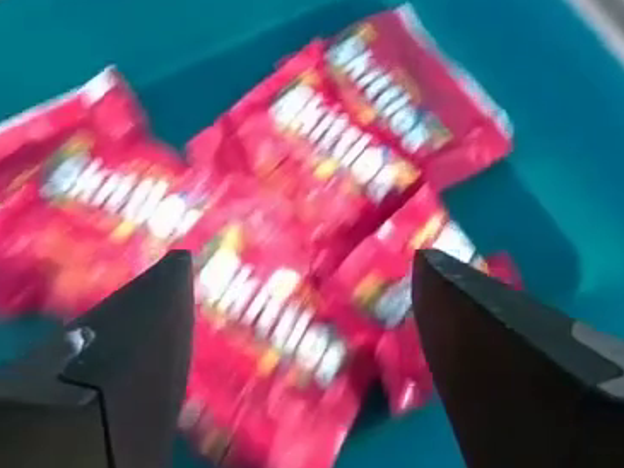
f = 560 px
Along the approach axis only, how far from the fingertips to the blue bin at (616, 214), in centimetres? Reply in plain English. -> Only counting the approach direction, the blue bin at (616, 214) is forward of the fingertip plane by 9.7 cm.
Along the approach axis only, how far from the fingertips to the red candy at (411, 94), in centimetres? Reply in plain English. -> Only counting the approach direction, the red candy at (411, 94) is forward of the fingertip plane by 13.9 cm.
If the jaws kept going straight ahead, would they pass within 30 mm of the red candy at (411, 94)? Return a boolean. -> false
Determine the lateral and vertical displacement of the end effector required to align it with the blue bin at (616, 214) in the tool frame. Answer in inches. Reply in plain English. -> To line the gripper up with the blue bin at (616, 214) in its own frame, it should move 4.8 in right and 1.1 in down.
